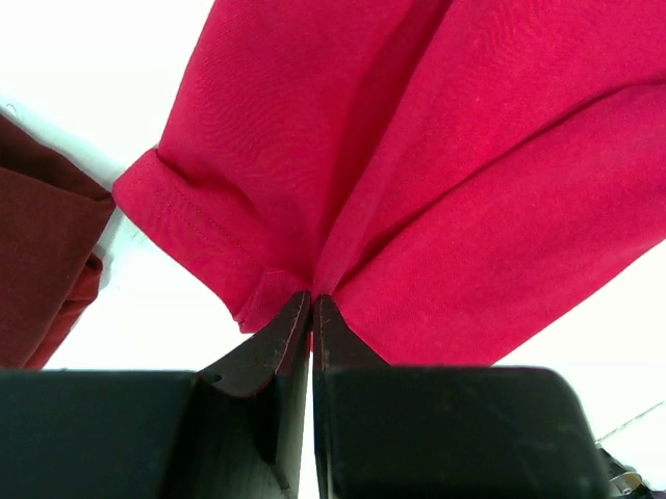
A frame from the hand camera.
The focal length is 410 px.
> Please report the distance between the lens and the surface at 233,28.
14.3 centimetres
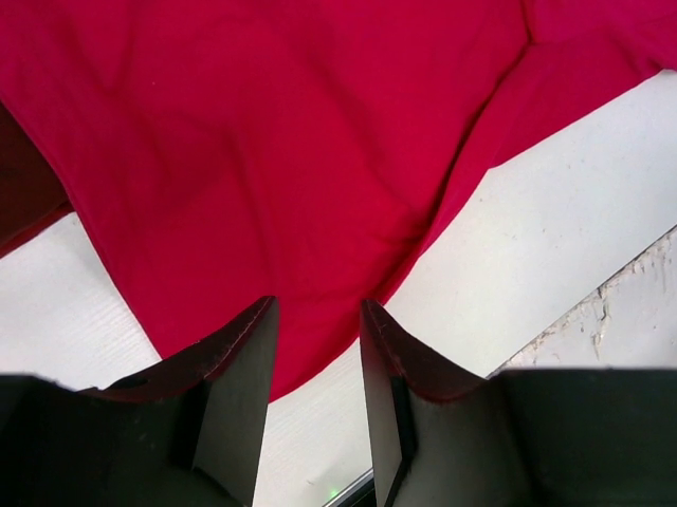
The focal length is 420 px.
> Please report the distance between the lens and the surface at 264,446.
33.6 centimetres
